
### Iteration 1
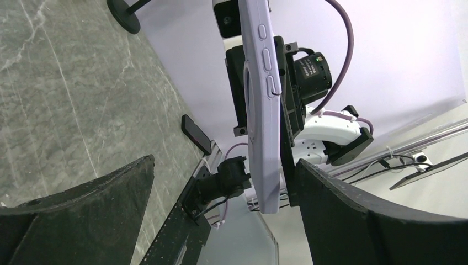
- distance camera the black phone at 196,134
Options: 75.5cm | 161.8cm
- 75.5cm
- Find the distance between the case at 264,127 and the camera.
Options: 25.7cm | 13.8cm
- 13.8cm
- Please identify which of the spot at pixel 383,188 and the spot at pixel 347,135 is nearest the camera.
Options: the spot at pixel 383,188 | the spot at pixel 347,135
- the spot at pixel 347,135

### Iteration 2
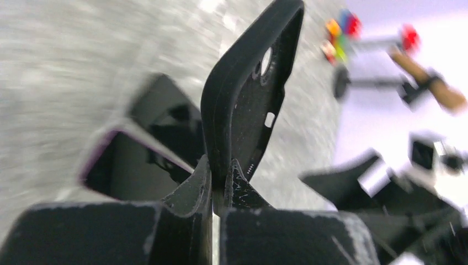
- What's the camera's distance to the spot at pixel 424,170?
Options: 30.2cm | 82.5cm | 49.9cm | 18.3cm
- 30.2cm
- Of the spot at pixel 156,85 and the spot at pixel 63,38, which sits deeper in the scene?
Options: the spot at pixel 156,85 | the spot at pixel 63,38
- the spot at pixel 156,85
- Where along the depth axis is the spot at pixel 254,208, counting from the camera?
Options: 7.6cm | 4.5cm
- 7.6cm
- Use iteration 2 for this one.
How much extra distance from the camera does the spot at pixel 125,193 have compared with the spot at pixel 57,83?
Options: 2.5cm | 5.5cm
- 5.5cm
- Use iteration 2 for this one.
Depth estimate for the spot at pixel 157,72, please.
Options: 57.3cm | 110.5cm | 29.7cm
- 29.7cm
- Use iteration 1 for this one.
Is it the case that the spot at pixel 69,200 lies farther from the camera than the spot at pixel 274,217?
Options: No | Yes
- No
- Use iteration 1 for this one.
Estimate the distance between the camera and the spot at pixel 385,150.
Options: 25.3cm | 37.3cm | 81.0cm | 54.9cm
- 81.0cm
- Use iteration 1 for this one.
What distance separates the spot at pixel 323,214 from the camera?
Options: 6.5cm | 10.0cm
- 10.0cm
